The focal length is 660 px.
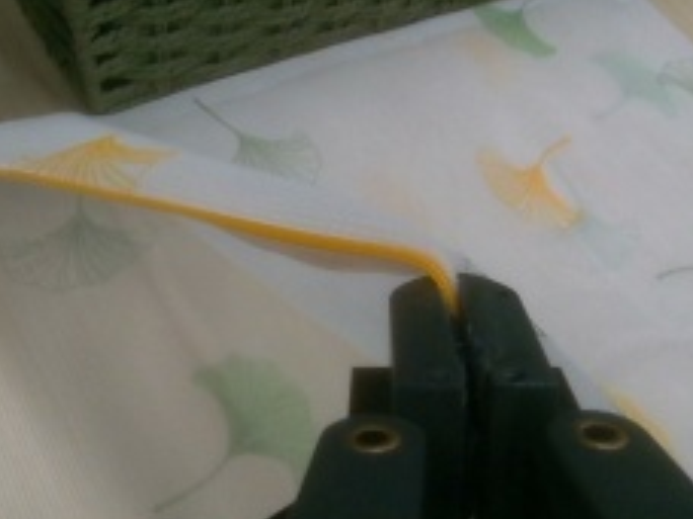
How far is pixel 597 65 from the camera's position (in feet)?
1.170

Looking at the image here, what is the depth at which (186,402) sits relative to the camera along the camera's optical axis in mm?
227

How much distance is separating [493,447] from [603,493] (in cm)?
1.9

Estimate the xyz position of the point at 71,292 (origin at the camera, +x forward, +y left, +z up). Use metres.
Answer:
(0.241, 0.097, -0.012)

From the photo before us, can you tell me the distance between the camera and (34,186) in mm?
260

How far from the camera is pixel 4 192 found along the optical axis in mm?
258

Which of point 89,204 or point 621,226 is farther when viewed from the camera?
point 621,226

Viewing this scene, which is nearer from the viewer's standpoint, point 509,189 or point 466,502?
point 466,502

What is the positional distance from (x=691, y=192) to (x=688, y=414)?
0.121 m

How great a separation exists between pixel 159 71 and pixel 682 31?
11.93 inches

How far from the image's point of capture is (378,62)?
0.328 metres

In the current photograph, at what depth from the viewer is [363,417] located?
7.4 cm

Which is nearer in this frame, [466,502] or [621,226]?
[466,502]

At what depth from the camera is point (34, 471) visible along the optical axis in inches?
8.21

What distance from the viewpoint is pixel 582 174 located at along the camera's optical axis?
1.025ft

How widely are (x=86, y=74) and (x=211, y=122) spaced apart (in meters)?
0.051

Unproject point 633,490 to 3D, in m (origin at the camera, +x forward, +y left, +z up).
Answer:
(0.059, -0.027, -0.022)

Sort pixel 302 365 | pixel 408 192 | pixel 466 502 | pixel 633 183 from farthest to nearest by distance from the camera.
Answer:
pixel 633 183, pixel 408 192, pixel 302 365, pixel 466 502

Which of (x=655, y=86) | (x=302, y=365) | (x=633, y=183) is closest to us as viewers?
(x=302, y=365)

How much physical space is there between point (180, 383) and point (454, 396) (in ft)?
0.556

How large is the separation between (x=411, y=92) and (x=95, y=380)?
0.193 metres

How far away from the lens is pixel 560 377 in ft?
0.268

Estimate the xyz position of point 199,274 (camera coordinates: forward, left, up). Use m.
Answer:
(0.252, 0.055, -0.006)
